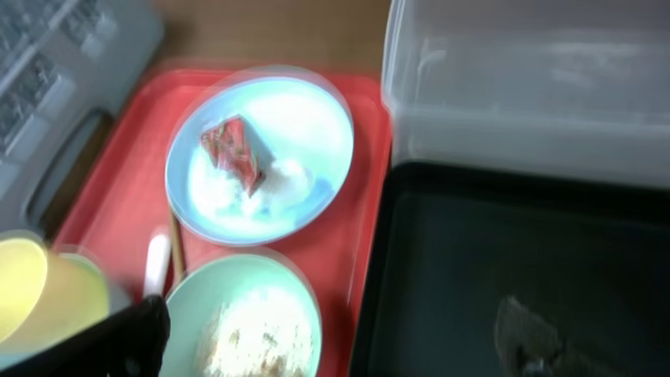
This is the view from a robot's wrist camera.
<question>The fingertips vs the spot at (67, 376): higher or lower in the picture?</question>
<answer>higher</answer>
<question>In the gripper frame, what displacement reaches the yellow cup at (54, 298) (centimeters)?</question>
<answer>left by 18.4 centimeters; down by 8.9 centimeters; forward by 9.9 centimeters</answer>
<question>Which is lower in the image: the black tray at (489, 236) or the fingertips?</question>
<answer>the fingertips</answer>
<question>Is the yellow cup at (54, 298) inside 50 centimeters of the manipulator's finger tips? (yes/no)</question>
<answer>yes</answer>
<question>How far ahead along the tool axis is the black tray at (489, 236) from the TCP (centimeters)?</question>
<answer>16.3 centimeters</answer>
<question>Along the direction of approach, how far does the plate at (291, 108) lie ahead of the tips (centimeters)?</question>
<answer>28.8 centimeters</answer>
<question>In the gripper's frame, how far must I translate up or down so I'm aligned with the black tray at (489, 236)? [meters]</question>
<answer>down by 0.079 meters</answer>
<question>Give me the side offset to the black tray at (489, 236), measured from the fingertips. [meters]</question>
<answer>right by 0.127 meters</answer>
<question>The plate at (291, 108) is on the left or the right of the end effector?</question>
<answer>left</answer>
